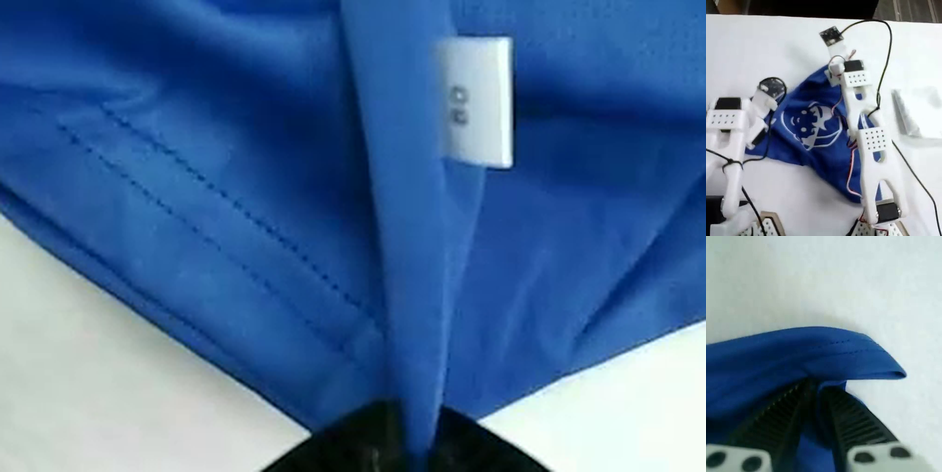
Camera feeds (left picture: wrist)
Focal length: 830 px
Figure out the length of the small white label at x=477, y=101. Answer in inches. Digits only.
0.8
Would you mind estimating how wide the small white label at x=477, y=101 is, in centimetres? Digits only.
1.1
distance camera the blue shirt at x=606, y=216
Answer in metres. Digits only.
0.157
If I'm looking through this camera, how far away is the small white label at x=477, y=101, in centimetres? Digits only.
13.9
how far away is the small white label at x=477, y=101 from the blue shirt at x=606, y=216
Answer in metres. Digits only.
0.035
